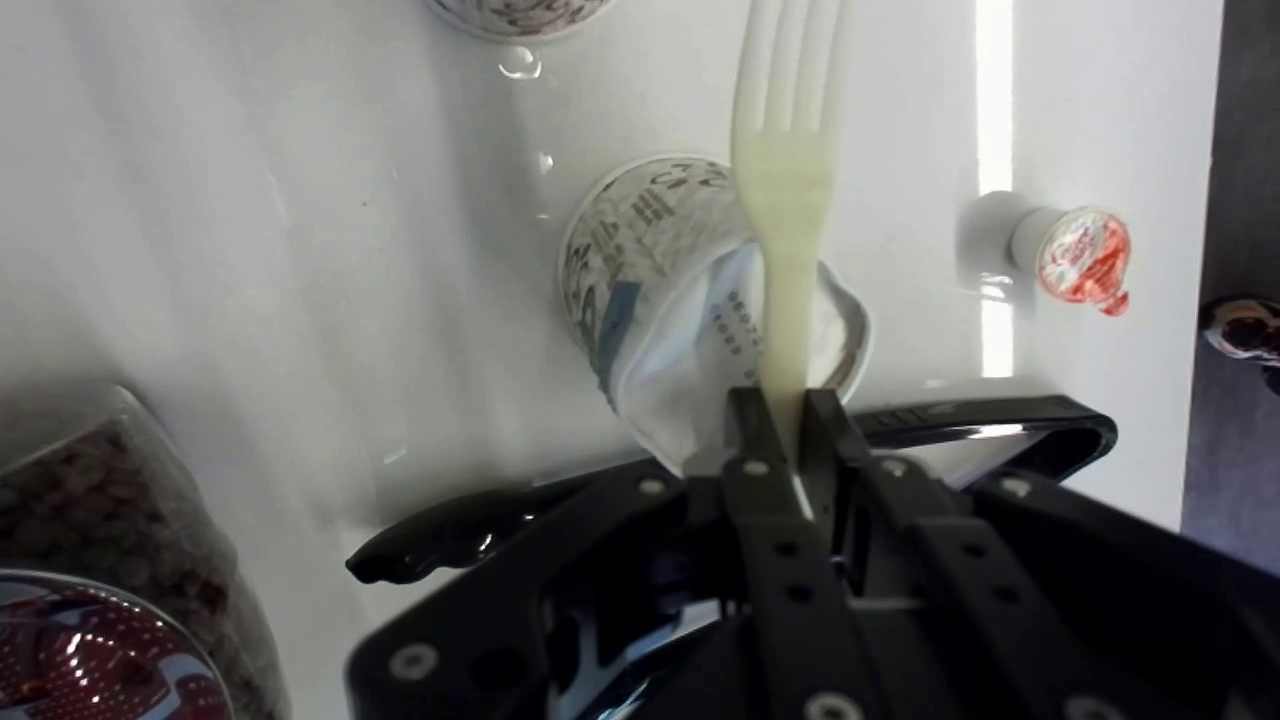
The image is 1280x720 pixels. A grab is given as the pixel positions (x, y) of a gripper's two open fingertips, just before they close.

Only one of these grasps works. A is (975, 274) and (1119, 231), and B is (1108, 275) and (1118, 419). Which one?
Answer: A

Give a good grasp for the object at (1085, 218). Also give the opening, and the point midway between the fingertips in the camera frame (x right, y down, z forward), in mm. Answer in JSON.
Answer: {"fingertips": [[1029, 321], [1087, 175]], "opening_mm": 58, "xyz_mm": [159, -44, 283]}

